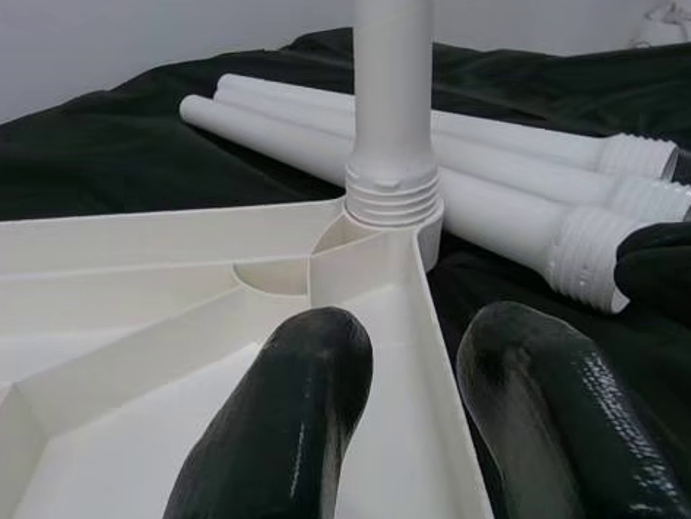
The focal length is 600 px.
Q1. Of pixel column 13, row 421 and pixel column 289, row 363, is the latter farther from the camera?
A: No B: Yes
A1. A: No

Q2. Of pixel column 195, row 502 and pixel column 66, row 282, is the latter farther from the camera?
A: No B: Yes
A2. B: Yes

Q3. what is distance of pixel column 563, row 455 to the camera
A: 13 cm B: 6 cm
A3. B: 6 cm

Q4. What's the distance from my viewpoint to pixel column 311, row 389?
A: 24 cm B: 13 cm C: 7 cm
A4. C: 7 cm

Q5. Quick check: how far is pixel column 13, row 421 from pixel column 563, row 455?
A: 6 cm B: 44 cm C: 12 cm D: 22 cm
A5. D: 22 cm

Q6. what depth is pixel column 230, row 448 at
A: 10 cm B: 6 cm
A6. B: 6 cm

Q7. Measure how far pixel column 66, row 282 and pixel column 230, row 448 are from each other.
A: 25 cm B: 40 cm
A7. A: 25 cm

